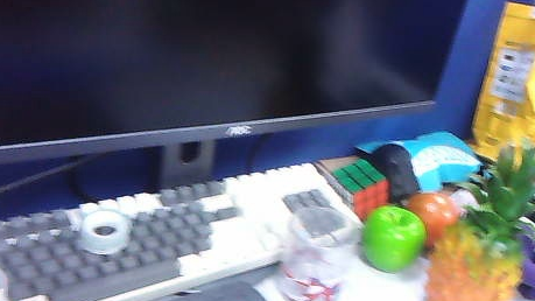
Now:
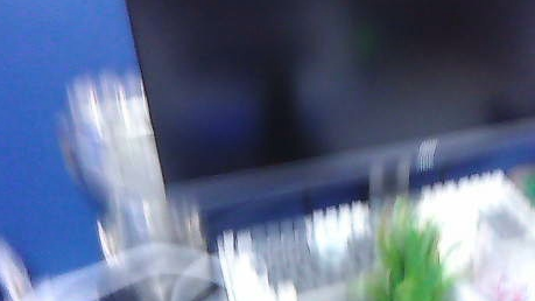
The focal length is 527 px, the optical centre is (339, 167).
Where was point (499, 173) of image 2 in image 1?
[310, 166]
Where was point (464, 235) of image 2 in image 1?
[272, 232]
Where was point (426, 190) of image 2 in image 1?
[229, 183]
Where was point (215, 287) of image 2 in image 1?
out of view
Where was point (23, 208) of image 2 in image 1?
out of view
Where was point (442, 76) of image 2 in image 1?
[260, 45]
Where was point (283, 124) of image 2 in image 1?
[40, 78]
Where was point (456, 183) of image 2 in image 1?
[263, 176]
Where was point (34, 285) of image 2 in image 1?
out of view
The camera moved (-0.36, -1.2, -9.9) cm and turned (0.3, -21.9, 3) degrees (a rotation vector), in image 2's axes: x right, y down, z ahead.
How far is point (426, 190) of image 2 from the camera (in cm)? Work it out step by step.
Same point in image 1: (229, 183)
Lens distortion: small
Without the rotation = (229, 183) rotated by (-0.3, 21.9, -3) degrees = (434, 186)
Parallax in x = 434 - 426 = 8 px, too small to triangulate
Depth by eye: about 77.4 cm
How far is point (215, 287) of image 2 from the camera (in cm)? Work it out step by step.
Same point in image 1: out of view, so can't triangulate
Depth by eye: about 65.9 cm
